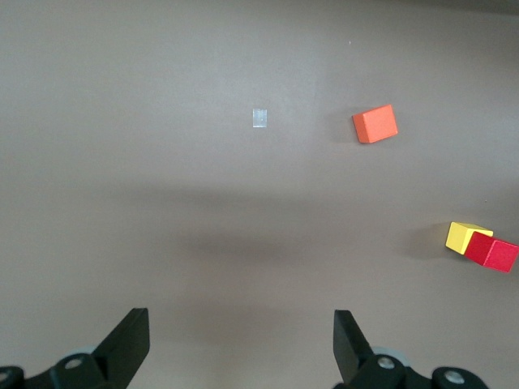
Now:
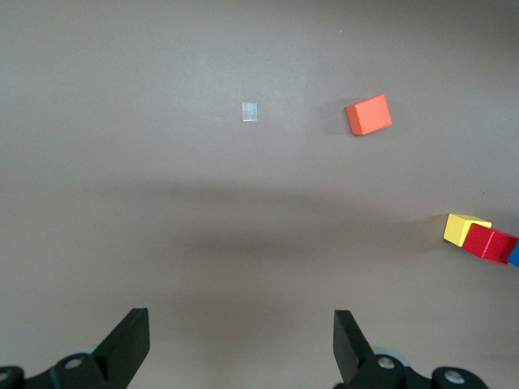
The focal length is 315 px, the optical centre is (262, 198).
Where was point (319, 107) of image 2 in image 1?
[328, 115]
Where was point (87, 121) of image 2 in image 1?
[101, 124]
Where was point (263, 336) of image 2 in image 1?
[267, 338]
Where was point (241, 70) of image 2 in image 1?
[252, 78]
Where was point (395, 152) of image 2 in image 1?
[400, 161]
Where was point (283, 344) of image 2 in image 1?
[286, 347]
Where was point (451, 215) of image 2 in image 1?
[453, 224]
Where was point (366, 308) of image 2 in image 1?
[368, 313]
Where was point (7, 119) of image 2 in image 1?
[25, 120]
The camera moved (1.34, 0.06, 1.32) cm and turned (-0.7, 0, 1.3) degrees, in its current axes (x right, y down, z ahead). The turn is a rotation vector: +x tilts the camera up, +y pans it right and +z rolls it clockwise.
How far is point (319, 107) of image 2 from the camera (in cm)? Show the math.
Match in image 1: (328, 115)
Lens distortion: small
Corrected for the turn = (328, 115) rotated by (0.7, 0, -1.3) degrees = (326, 109)
Disparity in x = 326 − 319 = 7 px, too small to triangulate
Depth by eye ≈ 52.5 cm
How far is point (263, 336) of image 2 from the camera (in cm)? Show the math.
Match in image 1: (267, 338)
Lens distortion: small
Corrected for the turn = (267, 338) rotated by (0.7, 0, -1.3) degrees = (270, 333)
Disparity in x = 270 − 263 = 7 px, too small to triangulate
Depth by eye ≈ 60.6 cm
